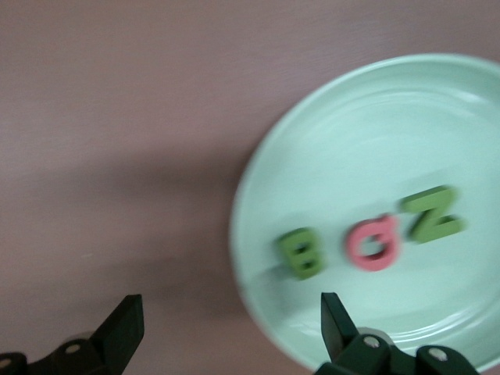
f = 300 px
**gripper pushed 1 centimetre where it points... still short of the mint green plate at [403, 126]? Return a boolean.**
true

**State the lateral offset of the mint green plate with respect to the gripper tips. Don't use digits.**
right ten centimetres

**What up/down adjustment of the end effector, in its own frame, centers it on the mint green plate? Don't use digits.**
up nine centimetres

